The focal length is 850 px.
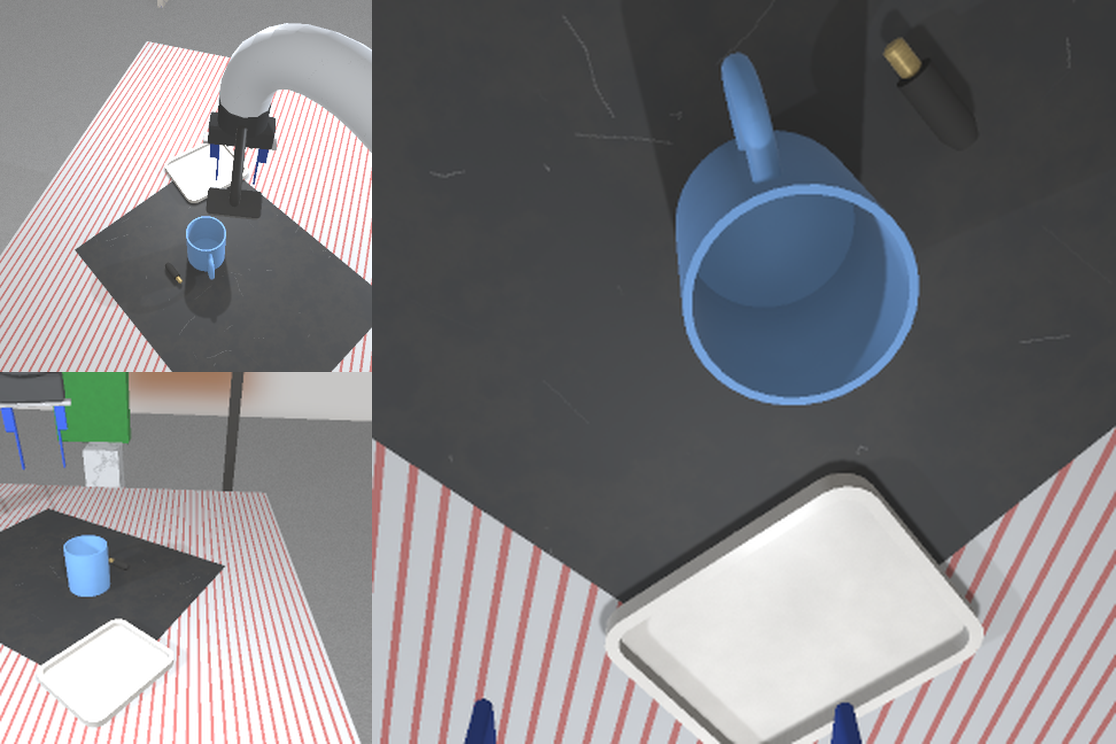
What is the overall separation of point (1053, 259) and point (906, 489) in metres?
0.128

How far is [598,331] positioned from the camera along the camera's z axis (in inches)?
14.67

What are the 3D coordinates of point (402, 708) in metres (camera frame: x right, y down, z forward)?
(-0.192, 0.189, 0.462)

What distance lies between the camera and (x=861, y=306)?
32.8 cm

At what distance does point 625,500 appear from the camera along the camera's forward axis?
1.358 feet

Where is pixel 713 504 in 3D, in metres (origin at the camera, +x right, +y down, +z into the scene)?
(-0.015, 0.066, 0.420)

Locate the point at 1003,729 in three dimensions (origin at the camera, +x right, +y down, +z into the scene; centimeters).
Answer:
(15.0, 20.8, 51.0)

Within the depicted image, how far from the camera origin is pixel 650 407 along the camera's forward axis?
1.287 ft

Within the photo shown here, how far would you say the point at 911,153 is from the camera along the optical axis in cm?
35.2

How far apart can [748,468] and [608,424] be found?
72 millimetres

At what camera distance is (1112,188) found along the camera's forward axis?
368mm

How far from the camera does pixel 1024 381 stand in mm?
405

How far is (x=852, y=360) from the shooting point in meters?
0.307

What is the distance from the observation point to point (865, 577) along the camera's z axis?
44.5 cm
